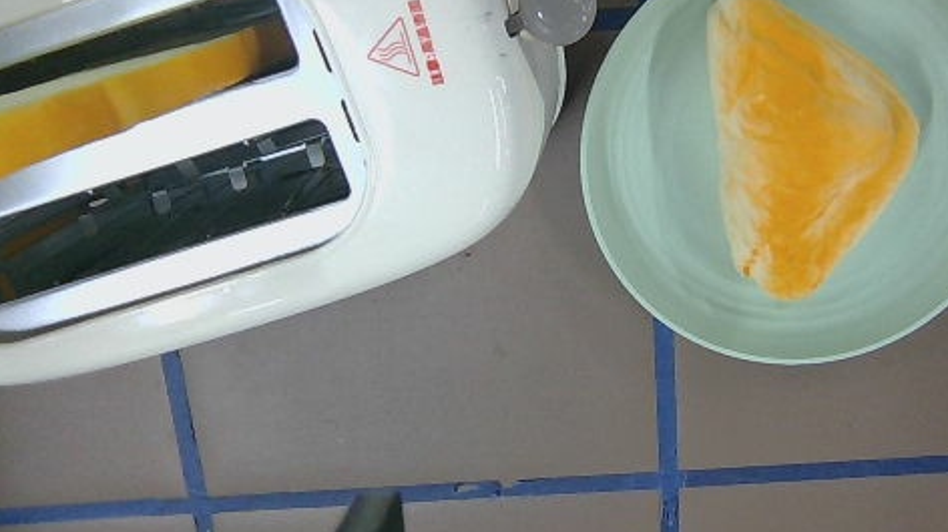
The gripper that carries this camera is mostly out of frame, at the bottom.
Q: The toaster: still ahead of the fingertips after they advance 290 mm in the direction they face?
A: No.
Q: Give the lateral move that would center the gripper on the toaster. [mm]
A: 114 mm left.
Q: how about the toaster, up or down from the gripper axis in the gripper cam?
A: Up.
